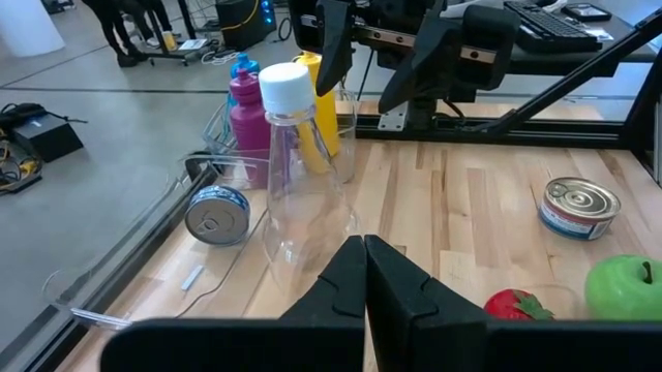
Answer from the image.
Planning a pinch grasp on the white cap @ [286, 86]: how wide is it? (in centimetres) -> 3.0 cm or so.
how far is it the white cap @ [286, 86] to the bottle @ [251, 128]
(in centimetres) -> It's about 33.9 cm.
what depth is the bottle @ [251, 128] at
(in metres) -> Depth: 0.518 m.
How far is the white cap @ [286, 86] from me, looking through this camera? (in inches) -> About 7.7 in.
